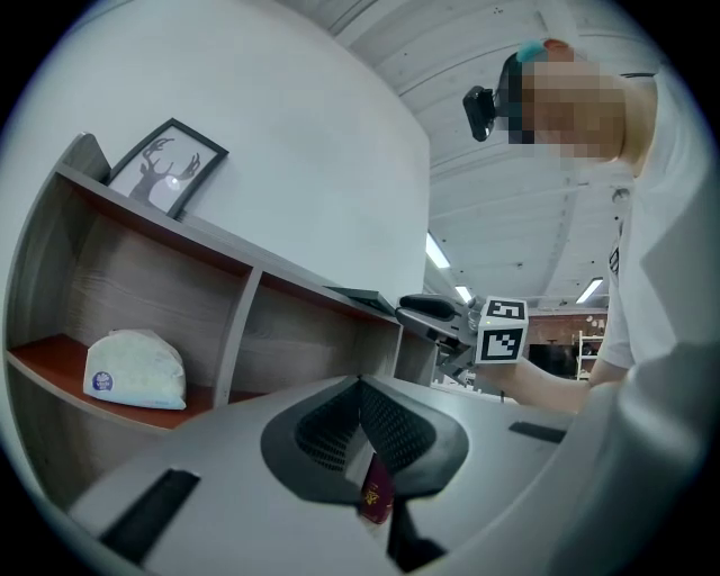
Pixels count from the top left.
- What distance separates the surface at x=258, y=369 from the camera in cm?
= 27.9
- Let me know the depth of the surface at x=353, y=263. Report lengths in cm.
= 46.2
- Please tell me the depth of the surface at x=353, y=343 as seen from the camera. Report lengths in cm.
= 45.5
